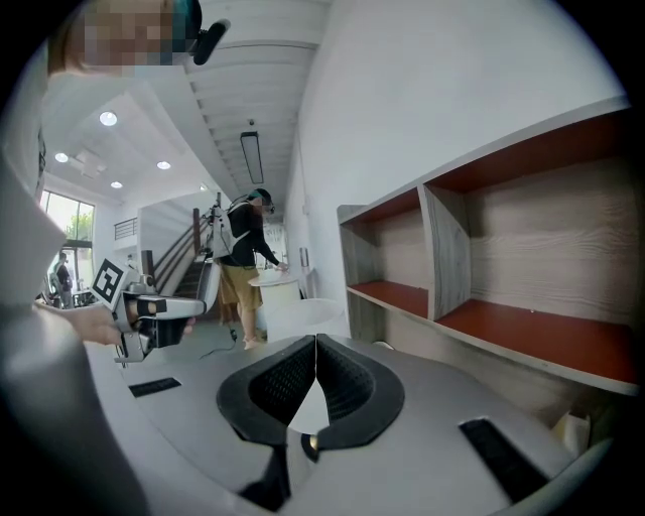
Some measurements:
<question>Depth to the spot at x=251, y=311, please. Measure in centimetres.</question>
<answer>135.2</answer>
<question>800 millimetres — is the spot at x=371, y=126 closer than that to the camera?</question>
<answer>yep</answer>
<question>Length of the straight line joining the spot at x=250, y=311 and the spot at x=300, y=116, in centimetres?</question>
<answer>208.3</answer>
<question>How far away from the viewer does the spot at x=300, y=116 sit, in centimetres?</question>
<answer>126.9</answer>
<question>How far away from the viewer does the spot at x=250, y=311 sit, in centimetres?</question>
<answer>134.7</answer>
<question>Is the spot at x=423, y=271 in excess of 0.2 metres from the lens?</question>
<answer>yep</answer>
